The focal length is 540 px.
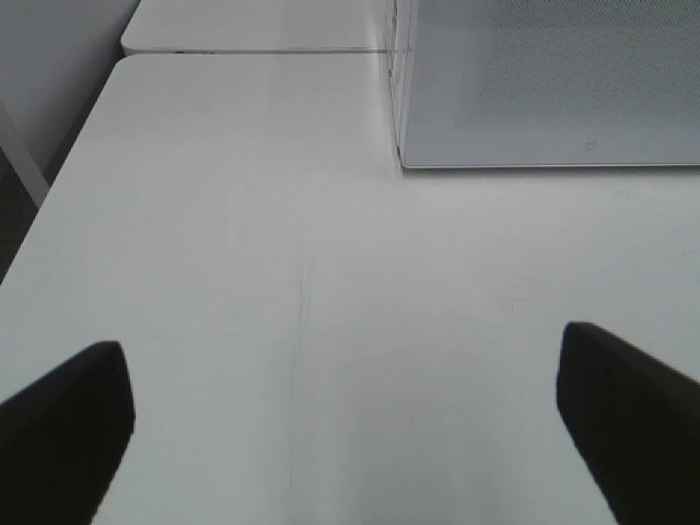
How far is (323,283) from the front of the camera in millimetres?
452

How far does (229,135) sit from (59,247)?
205 millimetres

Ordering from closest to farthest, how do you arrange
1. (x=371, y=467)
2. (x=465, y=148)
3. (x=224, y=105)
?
1. (x=371, y=467)
2. (x=465, y=148)
3. (x=224, y=105)

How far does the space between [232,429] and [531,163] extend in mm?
362

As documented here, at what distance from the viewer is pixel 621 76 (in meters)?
0.455

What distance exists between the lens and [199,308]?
1.433 ft

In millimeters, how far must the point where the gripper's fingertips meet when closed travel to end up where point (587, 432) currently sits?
50

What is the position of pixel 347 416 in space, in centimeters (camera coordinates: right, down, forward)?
(0.0, 12.3, 37.5)

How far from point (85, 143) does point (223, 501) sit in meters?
0.413

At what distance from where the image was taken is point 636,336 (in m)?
0.413

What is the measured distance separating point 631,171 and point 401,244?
24.8 centimetres

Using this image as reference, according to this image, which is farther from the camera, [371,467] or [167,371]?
[167,371]

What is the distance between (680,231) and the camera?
482mm

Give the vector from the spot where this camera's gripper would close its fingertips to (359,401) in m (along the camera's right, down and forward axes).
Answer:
(0.008, 0.083, 0.261)

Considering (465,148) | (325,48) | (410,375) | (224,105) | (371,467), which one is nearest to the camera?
(371,467)

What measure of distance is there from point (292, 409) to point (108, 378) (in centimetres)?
28.3

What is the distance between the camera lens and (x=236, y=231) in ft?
1.618

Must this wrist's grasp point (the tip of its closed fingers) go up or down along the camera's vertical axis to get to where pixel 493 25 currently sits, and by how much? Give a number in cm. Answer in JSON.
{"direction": "up", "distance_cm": 19.6}

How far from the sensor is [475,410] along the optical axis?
37.6 centimetres

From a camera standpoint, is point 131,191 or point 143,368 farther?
point 131,191

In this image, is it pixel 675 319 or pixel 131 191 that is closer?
pixel 675 319

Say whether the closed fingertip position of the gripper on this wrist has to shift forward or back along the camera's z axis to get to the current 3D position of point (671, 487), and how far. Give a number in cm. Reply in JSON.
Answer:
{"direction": "back", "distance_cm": 3.5}

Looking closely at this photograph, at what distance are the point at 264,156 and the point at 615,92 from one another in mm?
333

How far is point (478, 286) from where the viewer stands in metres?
0.447

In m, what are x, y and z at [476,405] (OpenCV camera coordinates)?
(0.090, 0.116, 0.379)

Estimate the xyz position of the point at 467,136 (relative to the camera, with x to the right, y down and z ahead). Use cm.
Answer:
(11.0, -9.4, 49.6)

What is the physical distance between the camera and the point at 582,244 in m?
0.475
